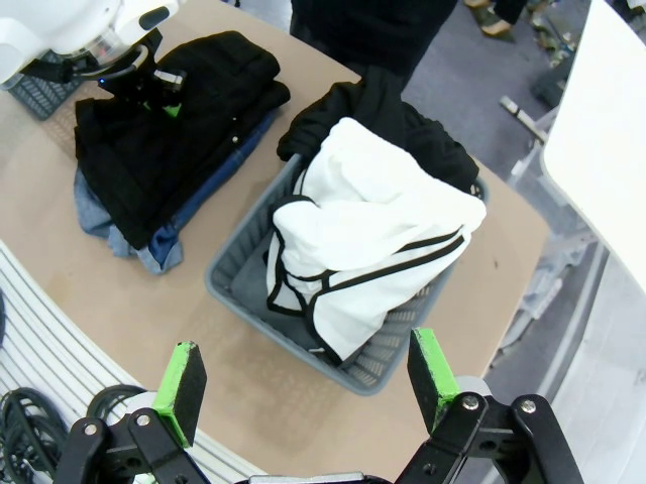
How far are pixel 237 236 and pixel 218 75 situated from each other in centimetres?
27.0

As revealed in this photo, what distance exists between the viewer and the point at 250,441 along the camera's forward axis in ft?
1.467

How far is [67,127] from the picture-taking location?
491 mm

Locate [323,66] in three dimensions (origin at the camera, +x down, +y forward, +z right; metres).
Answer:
(-0.319, 0.579, 0.001)

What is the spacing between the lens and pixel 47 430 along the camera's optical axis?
486mm

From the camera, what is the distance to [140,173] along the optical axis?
1.350 feet

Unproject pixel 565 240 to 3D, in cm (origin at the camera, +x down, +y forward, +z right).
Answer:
(-2.9, 86.5, 67.3)

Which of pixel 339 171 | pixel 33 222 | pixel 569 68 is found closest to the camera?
pixel 339 171

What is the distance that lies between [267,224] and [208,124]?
0.504ft

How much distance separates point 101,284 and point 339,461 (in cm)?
42.0

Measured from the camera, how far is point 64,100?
1.629ft

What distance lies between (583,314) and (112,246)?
198.4 cm

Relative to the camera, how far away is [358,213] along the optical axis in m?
0.386

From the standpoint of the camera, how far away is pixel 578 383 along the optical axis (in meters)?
1.311

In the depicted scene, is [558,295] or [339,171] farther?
[558,295]

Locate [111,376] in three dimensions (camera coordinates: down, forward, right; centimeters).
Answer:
(22.6, 55.8, -38.0)

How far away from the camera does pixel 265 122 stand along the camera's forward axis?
50.8cm

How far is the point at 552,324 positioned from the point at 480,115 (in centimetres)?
111.5

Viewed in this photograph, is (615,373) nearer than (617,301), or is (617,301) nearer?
(615,373)

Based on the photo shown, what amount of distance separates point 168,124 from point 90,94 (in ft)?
0.766

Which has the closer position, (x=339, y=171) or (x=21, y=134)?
(x=339, y=171)

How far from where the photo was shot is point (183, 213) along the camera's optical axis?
463 millimetres

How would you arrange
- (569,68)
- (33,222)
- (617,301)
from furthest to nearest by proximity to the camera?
(569,68) > (617,301) > (33,222)
